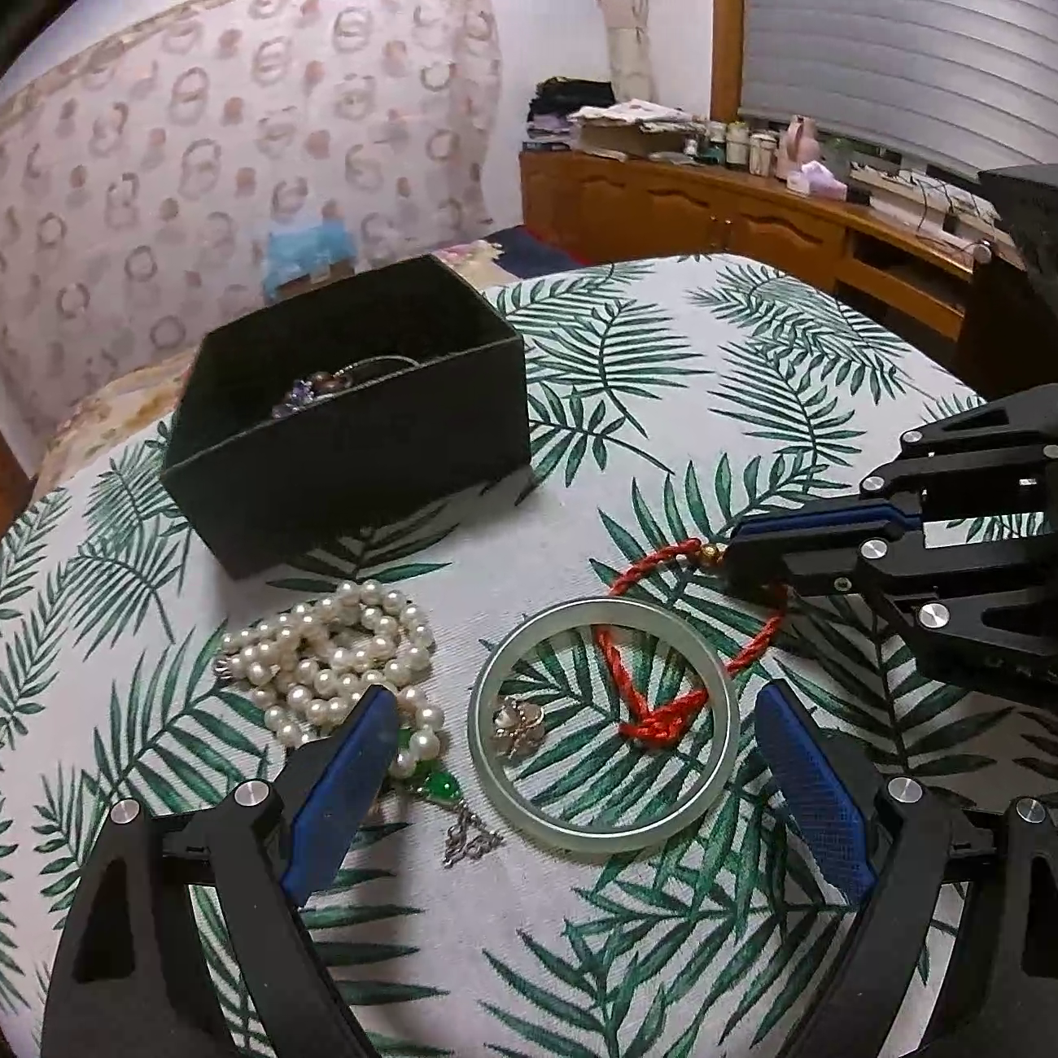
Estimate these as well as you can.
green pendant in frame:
Y
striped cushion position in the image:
no striped cushion visible
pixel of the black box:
(x=351, y=456)
